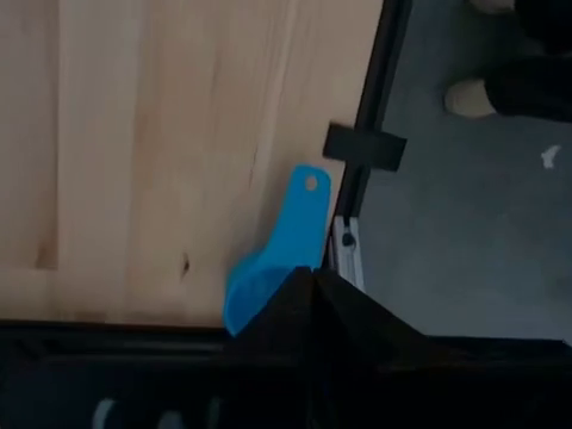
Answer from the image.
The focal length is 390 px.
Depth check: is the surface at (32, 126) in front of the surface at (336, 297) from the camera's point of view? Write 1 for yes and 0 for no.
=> 0
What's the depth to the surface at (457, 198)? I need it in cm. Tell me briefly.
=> Approximately 131.3 cm.
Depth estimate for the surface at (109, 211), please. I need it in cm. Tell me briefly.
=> The surface at (109, 211) sits about 26.7 cm away.
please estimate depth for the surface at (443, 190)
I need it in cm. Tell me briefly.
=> Somewhere near 129.3 cm.
